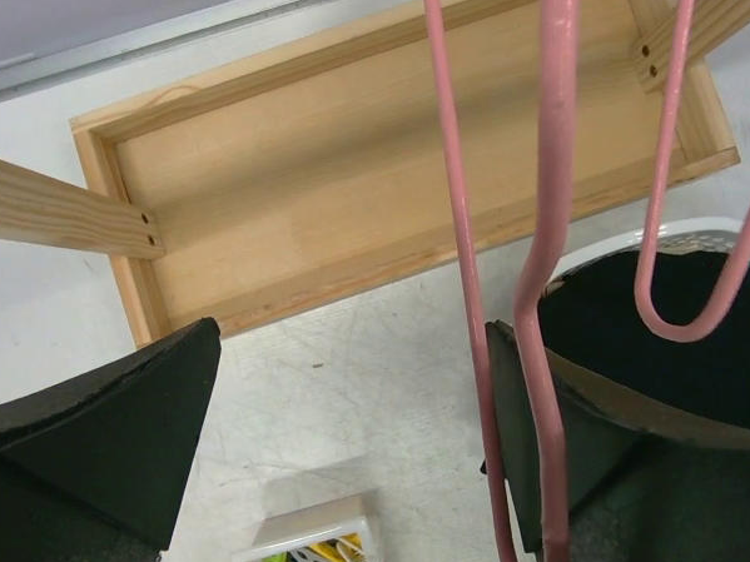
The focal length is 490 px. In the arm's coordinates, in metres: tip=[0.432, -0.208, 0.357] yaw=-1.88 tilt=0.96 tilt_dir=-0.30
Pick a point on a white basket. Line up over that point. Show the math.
White basket: at (699, 233)
Going straight down, the gripper lands at: (373, 317)
Offset right in the picture ≈ 0.272 m
Offset up in the picture ≈ 0.073 m
Picture right, in the arm's axes = (cos(yaw), sin(yaw)) = (cos(-1.88), sin(-1.88)) = (-0.304, -0.953)
Picture up, in the arm's axes = (-sin(yaw), cos(yaw)) = (0.953, -0.304)
Move = offset right × picture right + offset up × picture up = 0.272 × (-0.304, -0.953) + 0.073 × (0.953, -0.304) = (-0.013, -0.281) m
Goal = tip + move = (0.432, -0.208) + (-0.013, -0.281) = (0.419, -0.489) m
Distance to move = √((-0.013)² + (-0.281)²) = 0.281 m
Lined up before the move (within 0.02 m)? 0.281 ≥ 0.02, so no
